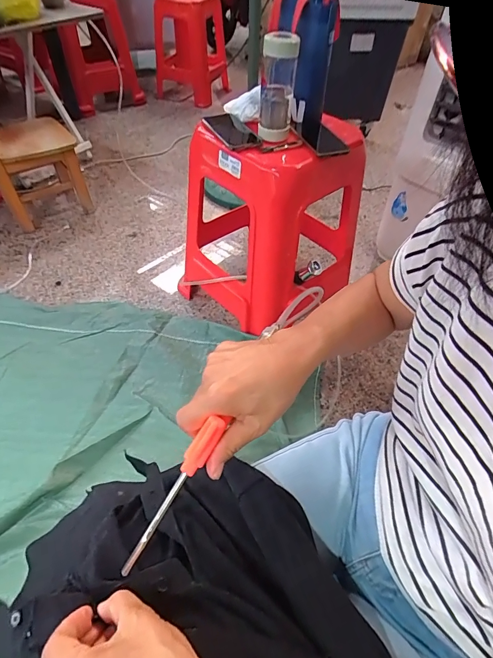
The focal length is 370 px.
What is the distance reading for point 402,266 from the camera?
0.35 metres

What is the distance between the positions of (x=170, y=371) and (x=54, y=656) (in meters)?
0.73

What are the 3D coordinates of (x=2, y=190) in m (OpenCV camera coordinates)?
(-0.819, -0.466, 1.248)

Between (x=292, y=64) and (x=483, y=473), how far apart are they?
74.9 centimetres

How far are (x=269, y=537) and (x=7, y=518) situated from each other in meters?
0.61

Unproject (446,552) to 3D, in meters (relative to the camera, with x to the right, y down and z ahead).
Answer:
(0.174, 0.194, 0.323)

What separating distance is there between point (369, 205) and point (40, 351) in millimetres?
1298

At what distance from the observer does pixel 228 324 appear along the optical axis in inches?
42.37

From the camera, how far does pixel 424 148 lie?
0.95 metres

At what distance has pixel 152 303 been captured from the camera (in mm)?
1133

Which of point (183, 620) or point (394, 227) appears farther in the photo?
point (394, 227)

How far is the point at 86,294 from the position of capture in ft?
3.78

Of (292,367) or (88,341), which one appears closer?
(292,367)

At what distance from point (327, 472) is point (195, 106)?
2191 mm

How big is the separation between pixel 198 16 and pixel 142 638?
9.040 feet

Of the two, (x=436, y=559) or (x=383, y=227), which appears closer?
(x=436, y=559)

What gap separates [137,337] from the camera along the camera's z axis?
3.351 ft

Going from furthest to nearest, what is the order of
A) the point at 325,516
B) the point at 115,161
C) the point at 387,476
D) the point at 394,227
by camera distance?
the point at 115,161 → the point at 394,227 → the point at 325,516 → the point at 387,476

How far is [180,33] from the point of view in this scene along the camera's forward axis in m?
1.95

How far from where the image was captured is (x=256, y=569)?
350mm

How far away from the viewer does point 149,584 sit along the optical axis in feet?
1.05

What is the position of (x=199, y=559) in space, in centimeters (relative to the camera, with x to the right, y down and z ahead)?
(-4.3, 21.1, 34.0)

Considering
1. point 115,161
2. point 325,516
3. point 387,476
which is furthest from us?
point 115,161
